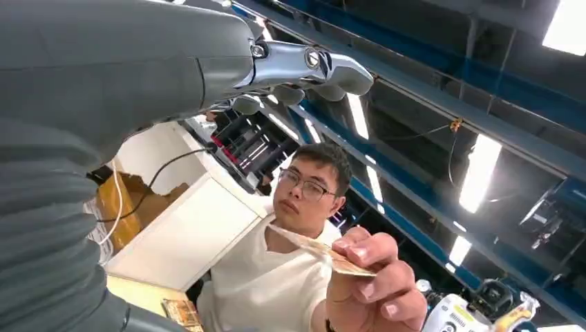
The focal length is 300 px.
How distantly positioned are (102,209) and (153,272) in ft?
0.626

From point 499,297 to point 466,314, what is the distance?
26.8 cm

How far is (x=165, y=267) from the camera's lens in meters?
0.576

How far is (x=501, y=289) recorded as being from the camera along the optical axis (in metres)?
1.785

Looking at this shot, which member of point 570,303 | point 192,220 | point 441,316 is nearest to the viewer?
point 192,220

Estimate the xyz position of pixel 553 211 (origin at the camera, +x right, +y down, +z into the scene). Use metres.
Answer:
(1.560, 0.261, 1.771)

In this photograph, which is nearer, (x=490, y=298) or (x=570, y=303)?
(x=490, y=298)

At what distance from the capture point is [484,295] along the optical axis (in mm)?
1771

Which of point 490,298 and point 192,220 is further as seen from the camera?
point 490,298

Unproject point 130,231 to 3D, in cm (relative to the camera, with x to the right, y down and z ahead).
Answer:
(-30.4, 11.9, 56.0)

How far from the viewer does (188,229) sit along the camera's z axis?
1.839 feet

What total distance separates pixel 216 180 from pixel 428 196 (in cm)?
431.8

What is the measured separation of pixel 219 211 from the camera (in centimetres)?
58.1

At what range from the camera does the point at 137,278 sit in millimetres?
545

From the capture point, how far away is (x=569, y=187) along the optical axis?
1.695m

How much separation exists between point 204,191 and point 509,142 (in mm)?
2331

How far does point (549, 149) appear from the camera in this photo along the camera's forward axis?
199.8 cm

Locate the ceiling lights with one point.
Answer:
[479,173]
